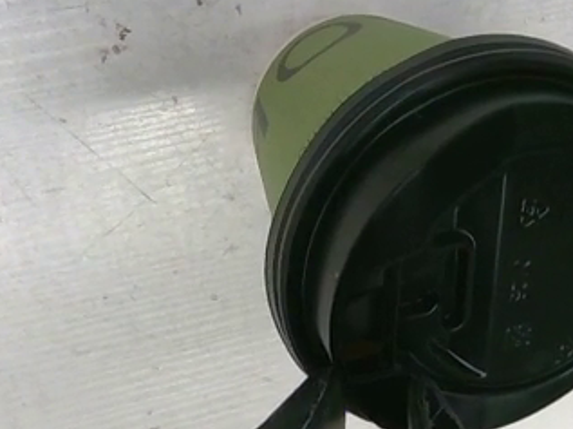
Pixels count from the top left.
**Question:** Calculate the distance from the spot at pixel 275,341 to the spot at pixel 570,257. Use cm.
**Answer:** That's roughly 15.6 centimeters.

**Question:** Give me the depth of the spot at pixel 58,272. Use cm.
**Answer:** Maybe 24.7 centimeters.

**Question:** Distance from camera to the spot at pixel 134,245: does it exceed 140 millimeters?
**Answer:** yes

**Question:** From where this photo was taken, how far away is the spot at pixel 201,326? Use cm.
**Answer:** Roughly 26.8 centimeters.

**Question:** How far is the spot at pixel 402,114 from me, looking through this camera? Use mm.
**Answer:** I'd estimate 128 millimeters.

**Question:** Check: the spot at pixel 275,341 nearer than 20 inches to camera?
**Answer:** yes

